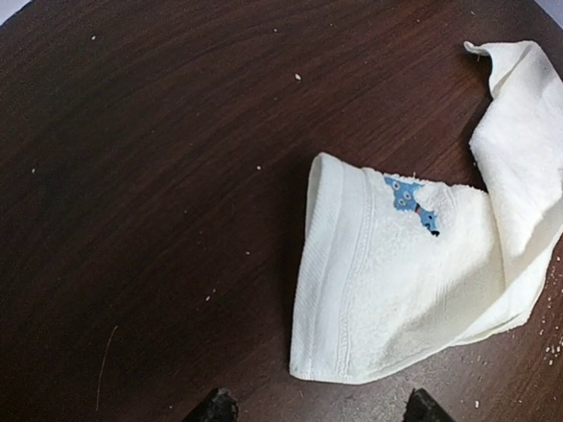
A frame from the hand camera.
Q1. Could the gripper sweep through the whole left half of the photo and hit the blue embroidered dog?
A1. No

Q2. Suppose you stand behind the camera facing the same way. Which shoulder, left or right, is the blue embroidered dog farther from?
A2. Left

